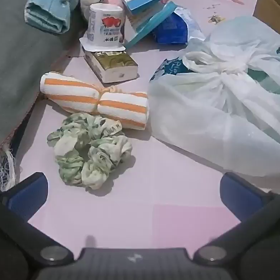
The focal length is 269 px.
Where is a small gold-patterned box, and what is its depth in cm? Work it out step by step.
Position in the image: (111, 65)
Opposite edges: (89, 67), (138, 68)
Span in pixels = √((138 − 89)² + (68 − 67)²) = 49 px
Actual span ≈ 6.8 cm
Depth = focal length × actual span / span in pixels = 269 × 6.8 / 49 = 37.3 cm
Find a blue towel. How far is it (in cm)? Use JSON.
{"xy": [50, 0], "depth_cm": 33.1}
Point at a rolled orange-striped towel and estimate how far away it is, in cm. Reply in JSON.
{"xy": [96, 99], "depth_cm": 29.0}
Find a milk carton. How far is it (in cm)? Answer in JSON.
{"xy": [105, 25], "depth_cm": 35.9}
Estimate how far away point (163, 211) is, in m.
0.244
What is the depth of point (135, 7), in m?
0.391
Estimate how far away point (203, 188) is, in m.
0.266
